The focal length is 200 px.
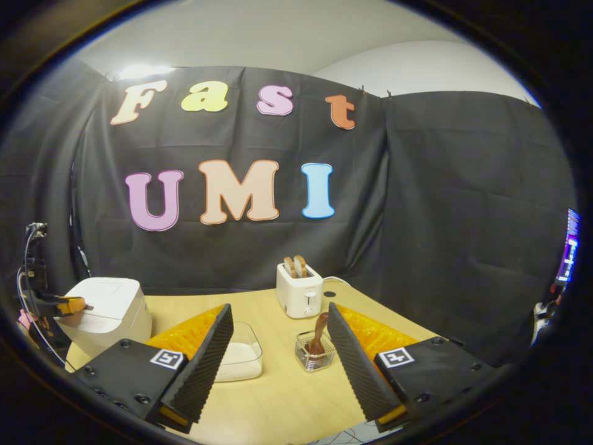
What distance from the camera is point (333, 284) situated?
0.885 meters

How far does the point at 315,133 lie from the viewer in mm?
935

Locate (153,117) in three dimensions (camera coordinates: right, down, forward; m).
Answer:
(-0.659, -0.580, 0.608)

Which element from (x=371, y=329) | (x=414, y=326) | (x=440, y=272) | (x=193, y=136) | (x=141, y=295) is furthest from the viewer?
(x=440, y=272)

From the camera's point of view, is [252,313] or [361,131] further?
[361,131]

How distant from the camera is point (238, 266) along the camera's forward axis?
2.810ft

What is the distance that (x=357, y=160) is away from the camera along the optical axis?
1039mm

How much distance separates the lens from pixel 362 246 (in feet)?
3.435

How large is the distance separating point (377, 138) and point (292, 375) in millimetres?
1364

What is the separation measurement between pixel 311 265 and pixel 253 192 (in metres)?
0.484

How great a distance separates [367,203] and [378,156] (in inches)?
13.56

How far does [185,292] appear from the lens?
769mm

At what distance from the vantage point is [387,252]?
1082 millimetres

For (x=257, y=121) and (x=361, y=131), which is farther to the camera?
(x=361, y=131)

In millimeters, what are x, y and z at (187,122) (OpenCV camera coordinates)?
(-485, -530, 685)

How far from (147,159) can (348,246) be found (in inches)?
43.48

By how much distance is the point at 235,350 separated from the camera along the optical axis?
40.9cm

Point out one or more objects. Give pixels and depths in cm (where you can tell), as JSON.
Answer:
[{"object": "wooden counter", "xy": [283, 395]}, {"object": "rice cooker", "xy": [107, 309]}, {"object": "clear chopstick holder", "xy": [312, 360]}, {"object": "white toaster", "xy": [298, 293], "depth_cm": 58.8}, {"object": "wooden spoon", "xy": [318, 330], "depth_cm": 35.1}]
